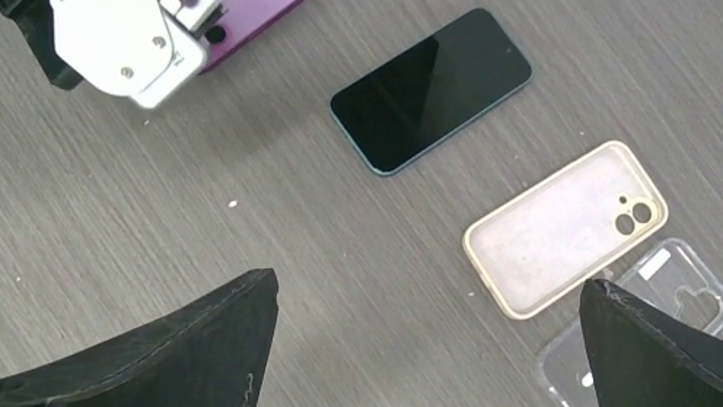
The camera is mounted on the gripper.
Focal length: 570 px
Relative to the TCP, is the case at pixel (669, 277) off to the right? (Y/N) Y
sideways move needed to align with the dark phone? 0.013 m left
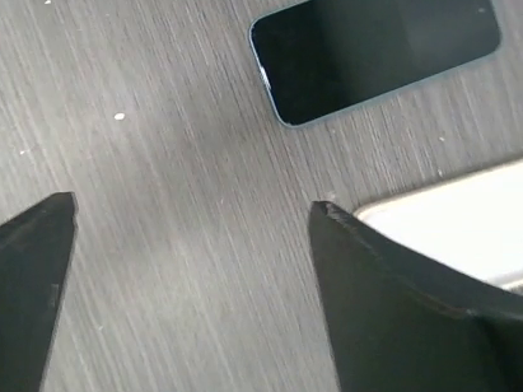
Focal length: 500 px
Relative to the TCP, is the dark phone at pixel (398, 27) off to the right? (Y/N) Y
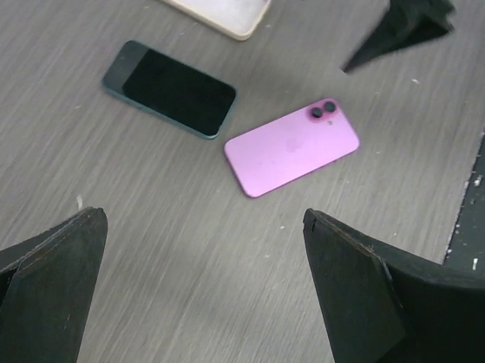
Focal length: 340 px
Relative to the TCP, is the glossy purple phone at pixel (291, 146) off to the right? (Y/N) Y
